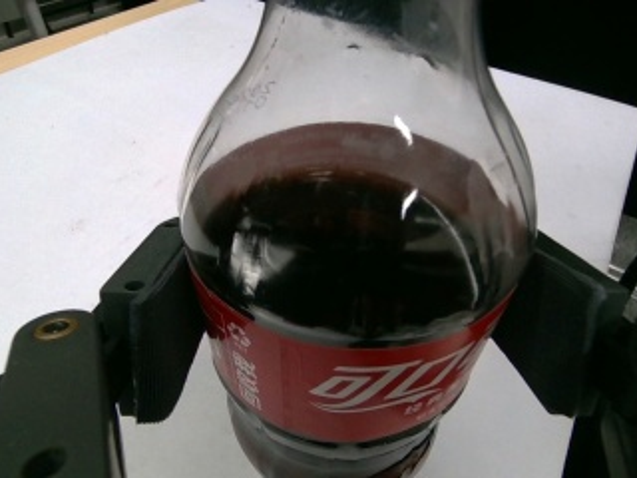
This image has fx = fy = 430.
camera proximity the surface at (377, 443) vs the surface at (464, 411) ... the surface at (377, 443)
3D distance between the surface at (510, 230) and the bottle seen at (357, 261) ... 1.1 in
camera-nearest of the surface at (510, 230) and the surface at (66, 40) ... the surface at (510, 230)
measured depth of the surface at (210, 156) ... 2.9 in
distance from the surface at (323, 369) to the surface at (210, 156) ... 1.6 in
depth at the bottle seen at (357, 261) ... 2.5 in
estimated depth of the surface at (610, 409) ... 2.9 in
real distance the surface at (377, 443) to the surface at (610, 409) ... 1.6 in
